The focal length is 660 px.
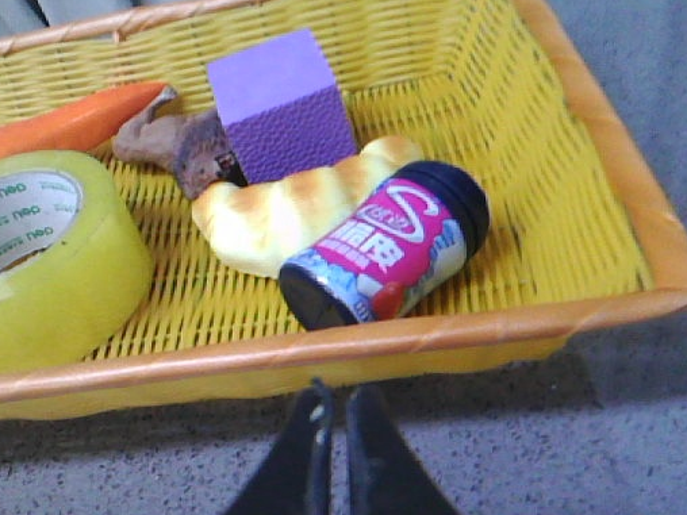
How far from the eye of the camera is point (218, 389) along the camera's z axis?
236 mm

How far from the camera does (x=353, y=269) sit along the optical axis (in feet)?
0.78

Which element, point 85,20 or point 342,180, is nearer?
point 342,180

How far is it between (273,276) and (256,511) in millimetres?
228

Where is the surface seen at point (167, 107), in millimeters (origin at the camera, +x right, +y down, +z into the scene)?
(-110, -94, 413)

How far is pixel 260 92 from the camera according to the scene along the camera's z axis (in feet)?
1.06

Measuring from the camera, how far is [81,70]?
1.382ft

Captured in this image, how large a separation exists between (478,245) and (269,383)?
0.334 ft

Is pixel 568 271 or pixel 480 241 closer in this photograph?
pixel 568 271

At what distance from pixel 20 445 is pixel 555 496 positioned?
0.21m

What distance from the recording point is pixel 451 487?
235 mm

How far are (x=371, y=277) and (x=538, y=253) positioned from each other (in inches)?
3.04

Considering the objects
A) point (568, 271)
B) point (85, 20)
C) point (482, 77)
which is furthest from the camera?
point (85, 20)

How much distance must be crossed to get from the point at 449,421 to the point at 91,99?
283 mm

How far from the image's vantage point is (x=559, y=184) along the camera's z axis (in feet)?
0.86

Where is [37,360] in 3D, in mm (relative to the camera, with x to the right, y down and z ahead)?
(-132, 44, 284)

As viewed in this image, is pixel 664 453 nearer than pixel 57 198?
Yes

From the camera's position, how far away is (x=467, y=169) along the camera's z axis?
0.34 m

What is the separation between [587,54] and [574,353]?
0.757 feet

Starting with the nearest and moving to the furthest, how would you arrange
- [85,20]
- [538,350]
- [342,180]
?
[538,350]
[342,180]
[85,20]

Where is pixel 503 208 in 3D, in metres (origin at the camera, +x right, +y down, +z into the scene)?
(0.074, -0.023, 0.308)

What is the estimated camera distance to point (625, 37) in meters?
0.42

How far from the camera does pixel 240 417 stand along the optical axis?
27.0 cm
